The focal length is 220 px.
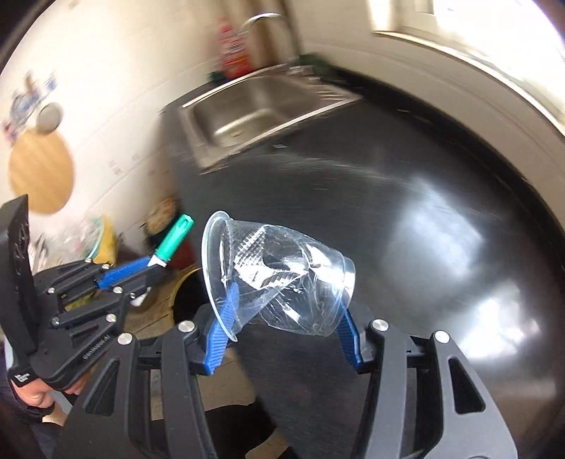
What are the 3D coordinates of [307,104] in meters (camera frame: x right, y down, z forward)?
(0.065, -0.350, 0.522)

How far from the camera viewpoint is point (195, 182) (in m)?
0.379

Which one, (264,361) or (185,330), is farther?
(264,361)

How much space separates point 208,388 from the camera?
815 mm

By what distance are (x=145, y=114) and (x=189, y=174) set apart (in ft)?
2.233

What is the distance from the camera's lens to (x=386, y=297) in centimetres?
21.3

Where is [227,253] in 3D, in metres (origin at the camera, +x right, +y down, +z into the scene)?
(-0.027, 0.010, 0.100)

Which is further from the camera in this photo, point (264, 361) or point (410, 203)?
point (410, 203)

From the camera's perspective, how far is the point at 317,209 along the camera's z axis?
0.290 meters

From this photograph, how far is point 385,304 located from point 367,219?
11.1cm

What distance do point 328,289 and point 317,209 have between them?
202mm

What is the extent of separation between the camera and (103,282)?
0.134 m

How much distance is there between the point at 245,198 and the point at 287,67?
1.640ft

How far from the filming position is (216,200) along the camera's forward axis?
0.339m

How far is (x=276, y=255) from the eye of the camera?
102 mm

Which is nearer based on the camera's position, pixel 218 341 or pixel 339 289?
pixel 218 341

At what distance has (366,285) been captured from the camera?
0.225 m

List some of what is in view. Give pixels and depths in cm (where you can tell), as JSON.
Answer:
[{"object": "black counter", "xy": [406, 219], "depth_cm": 25.4}, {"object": "crumpled clear plastic cup", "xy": [279, 275]}]
